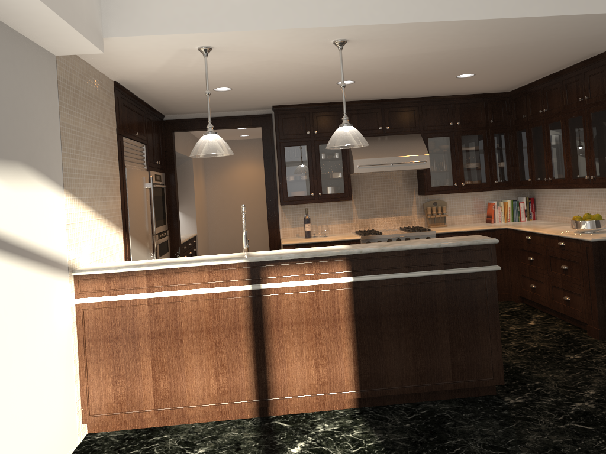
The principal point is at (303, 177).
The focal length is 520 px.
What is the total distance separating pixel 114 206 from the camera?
4.40 metres

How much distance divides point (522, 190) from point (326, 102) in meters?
2.92

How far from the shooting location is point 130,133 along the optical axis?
507 centimetres

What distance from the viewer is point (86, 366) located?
3401 mm

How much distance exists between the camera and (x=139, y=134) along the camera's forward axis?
544 centimetres

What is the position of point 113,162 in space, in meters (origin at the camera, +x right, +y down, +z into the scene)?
(-1.61, -0.13, 4.45)

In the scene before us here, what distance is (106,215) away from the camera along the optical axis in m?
4.18

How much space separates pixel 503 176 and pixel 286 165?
279cm

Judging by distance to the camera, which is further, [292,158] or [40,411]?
[292,158]

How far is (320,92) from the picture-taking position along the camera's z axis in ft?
19.2

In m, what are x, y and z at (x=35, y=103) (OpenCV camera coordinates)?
(-1.55, -0.43, 3.02)

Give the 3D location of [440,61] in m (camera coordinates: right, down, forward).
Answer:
(1.25, -1.05, 4.73)

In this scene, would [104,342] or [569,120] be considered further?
[569,120]

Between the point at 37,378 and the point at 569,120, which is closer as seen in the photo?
the point at 37,378

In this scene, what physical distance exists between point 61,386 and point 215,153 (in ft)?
5.94

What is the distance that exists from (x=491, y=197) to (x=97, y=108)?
5098 mm

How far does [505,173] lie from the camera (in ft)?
22.0

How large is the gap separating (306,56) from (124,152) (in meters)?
1.98

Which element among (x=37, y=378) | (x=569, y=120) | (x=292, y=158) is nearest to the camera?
(x=37, y=378)

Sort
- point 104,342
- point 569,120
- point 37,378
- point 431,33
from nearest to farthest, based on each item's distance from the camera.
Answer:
point 37,378 < point 104,342 < point 431,33 < point 569,120

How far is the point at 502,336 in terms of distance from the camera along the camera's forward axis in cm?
497

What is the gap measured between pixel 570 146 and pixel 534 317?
6.04 feet

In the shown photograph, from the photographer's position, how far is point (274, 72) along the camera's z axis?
4.71 m
